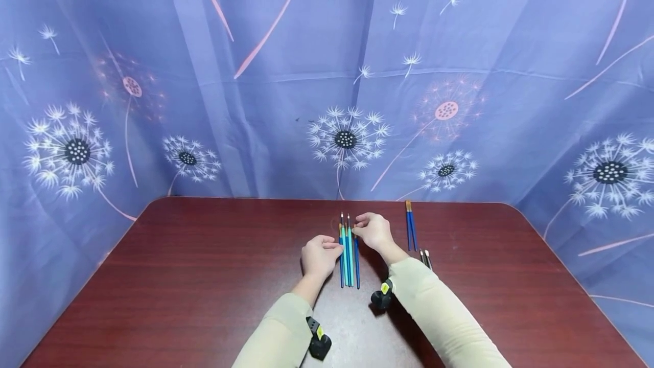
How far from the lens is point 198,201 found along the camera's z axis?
669 mm

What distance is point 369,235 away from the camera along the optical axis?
502 mm

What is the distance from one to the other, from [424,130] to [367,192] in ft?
0.749

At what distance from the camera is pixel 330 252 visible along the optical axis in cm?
49.9

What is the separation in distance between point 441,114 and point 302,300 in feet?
1.519

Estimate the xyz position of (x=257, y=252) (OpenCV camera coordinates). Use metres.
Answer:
(-0.148, 0.170, 0.545)

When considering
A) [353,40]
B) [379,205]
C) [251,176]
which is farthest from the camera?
[379,205]

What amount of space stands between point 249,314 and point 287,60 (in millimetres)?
499

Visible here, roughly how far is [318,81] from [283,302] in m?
0.418

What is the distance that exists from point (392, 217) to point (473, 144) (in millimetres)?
267

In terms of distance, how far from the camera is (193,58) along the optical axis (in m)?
0.405

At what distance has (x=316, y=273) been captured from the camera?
0.442 meters

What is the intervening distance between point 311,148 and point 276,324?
1.220ft

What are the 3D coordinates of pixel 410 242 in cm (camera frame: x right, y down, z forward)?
(20.4, 15.3, 57.0)

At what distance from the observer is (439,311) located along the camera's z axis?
0.349m

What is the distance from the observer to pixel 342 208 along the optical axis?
649 millimetres

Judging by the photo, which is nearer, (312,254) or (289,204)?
(312,254)

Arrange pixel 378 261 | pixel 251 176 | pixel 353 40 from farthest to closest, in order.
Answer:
pixel 251 176
pixel 378 261
pixel 353 40

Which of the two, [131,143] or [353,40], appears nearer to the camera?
[353,40]

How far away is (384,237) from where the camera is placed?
1.597ft

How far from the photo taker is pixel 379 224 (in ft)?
1.671

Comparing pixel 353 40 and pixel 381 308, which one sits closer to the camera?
pixel 353 40

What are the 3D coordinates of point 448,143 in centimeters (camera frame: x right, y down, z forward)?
(27.5, -9.9, 53.6)
